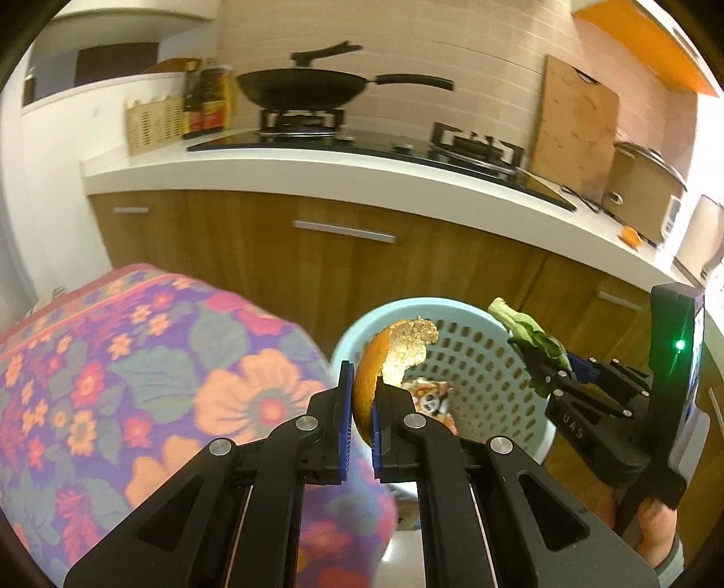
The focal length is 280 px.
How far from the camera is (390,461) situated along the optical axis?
66 mm

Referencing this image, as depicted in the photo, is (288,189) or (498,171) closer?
(288,189)

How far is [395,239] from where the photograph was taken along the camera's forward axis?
37.9cm

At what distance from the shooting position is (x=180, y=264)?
49.1cm

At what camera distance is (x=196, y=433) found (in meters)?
0.150

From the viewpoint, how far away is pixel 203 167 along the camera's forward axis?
34.0cm

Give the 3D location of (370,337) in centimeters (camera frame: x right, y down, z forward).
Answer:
(1.1, 4.8, 34.9)

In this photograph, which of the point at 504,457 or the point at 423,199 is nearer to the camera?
the point at 504,457

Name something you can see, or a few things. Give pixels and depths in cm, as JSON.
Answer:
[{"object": "floral cloth", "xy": [136, 385], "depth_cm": 16.5}, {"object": "printed wrapper", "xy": [428, 398], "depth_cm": 41.1}]

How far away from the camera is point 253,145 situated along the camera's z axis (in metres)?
0.395

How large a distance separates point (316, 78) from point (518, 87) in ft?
2.092

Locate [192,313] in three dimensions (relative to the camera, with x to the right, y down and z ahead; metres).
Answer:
(-0.164, 0.014, 0.234)

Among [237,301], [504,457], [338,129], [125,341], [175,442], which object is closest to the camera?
[504,457]

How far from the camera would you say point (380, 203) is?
1.101ft

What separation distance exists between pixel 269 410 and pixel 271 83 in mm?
570

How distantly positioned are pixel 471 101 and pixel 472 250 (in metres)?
0.634

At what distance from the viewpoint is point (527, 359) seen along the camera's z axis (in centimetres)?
19.8

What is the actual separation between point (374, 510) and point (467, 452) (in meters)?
0.120
